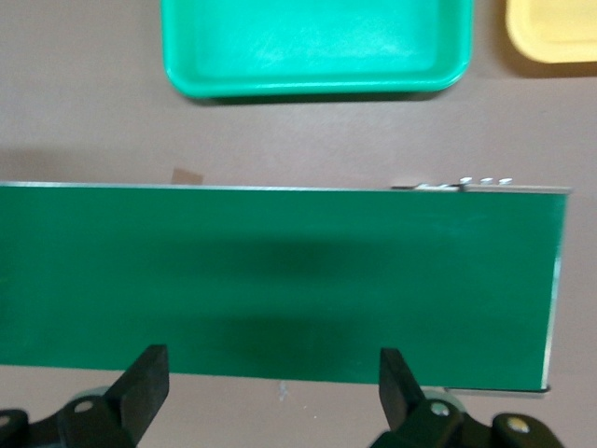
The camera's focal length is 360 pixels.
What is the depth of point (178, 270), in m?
0.274
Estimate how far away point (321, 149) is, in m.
0.327
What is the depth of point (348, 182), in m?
0.329
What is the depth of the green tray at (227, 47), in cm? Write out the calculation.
True size ≈ 25.0 cm
Edge pixels: (164, 48), (470, 48)
Size in the image = 470 − 164 = 306 px
Depth = focal length × true size ÷ size in the image = 360 × 25.0 ÷ 306 = 29.4 cm
